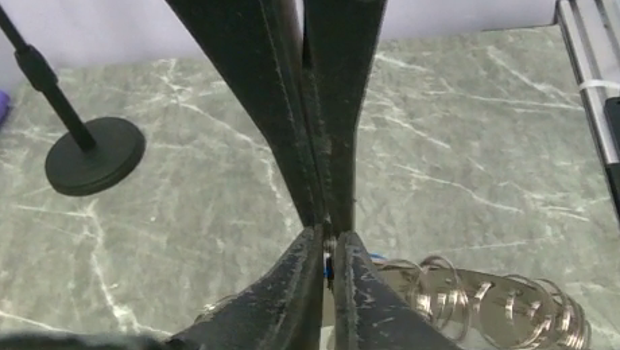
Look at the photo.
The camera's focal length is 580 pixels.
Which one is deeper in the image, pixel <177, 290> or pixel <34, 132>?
Pixel <34, 132>
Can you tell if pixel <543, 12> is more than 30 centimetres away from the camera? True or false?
True
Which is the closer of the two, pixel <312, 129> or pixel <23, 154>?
Pixel <312, 129>
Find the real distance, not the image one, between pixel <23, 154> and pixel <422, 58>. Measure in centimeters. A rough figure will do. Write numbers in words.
Forty-eight centimetres
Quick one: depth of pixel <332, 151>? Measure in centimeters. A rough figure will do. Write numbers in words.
Thirteen centimetres
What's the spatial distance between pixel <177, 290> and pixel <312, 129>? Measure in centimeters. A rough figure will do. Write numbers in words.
Forty-three centimetres
